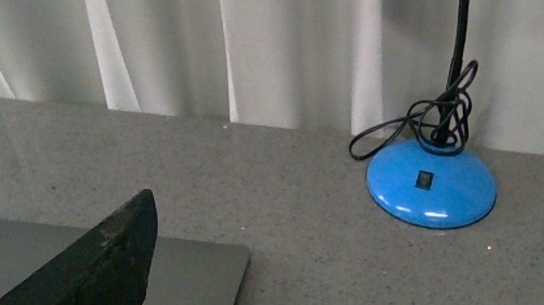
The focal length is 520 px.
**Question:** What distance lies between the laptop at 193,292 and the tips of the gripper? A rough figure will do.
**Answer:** 377 millimeters

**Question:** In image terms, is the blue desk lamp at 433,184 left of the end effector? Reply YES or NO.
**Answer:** NO

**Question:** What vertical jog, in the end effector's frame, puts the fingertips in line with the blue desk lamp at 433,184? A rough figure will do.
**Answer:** down: 278 millimeters

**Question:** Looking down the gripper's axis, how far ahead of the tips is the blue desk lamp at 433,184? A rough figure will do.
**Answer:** 331 millimeters

